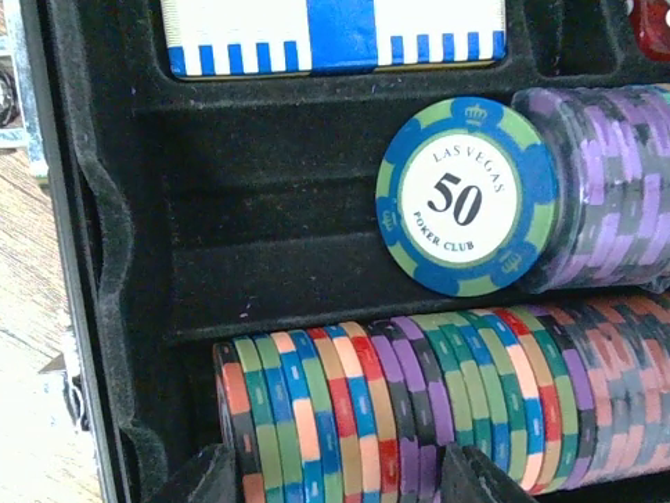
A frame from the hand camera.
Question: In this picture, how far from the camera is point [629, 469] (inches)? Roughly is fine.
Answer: 4

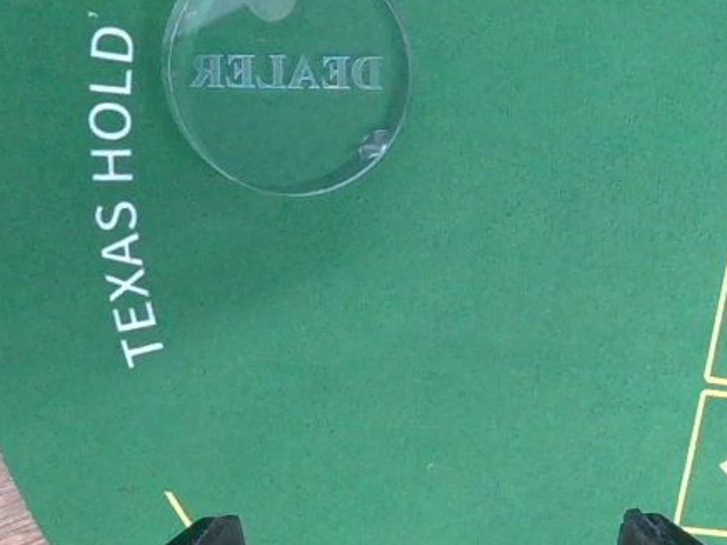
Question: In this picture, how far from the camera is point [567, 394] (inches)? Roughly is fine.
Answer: 7

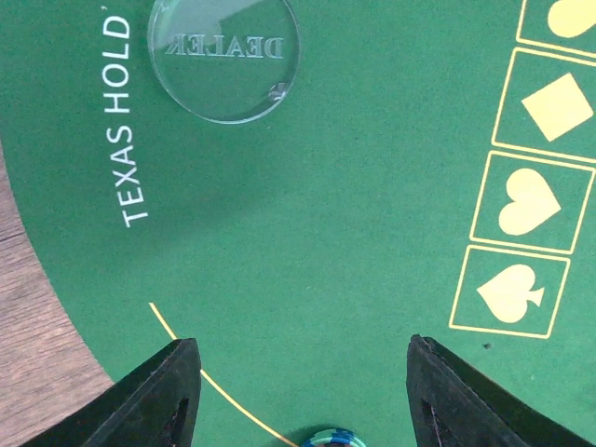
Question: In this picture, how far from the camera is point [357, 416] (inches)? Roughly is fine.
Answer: 7

